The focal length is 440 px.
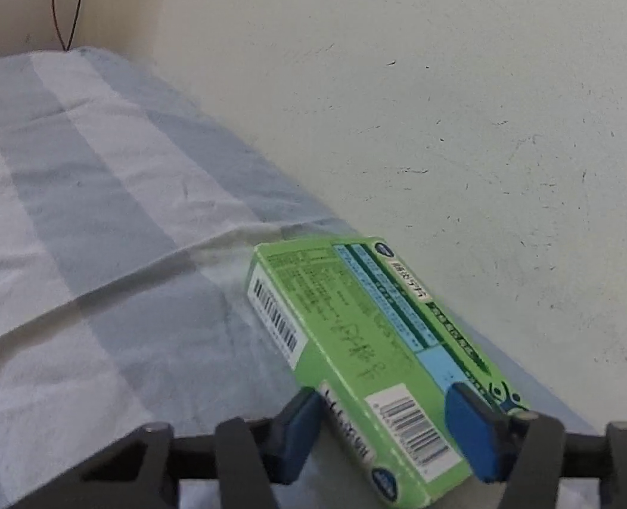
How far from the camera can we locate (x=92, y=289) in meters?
0.157

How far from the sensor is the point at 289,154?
315mm

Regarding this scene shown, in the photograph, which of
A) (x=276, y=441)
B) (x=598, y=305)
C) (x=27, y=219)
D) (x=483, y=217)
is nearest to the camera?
(x=276, y=441)

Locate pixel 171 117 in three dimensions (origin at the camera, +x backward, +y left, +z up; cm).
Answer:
(-30.2, 10.5, 10.0)

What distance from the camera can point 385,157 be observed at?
0.875 feet

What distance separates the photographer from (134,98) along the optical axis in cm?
30.9

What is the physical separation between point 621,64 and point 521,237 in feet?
0.362

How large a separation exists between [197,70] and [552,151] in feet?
0.967

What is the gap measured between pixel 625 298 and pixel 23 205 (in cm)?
30.8

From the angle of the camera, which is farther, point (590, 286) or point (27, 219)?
point (590, 286)

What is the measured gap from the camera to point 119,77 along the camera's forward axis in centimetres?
33.7

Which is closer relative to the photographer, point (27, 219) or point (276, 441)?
point (276, 441)

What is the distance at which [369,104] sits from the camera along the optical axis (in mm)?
264

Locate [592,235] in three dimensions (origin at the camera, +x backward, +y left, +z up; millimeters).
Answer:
(-197, -143, 13)

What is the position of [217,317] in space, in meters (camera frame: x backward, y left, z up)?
(-0.168, 0.037, -0.024)

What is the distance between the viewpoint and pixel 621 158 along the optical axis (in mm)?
177

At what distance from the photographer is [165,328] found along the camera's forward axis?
6.10 inches

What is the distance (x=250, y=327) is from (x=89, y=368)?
6.4cm

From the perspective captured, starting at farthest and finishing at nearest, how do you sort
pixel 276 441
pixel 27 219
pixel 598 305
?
1. pixel 598 305
2. pixel 27 219
3. pixel 276 441

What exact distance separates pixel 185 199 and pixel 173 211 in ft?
0.044

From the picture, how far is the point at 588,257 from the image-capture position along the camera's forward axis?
0.660 ft

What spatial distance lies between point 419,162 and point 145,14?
34.2 centimetres

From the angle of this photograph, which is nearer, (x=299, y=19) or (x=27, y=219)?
(x=27, y=219)
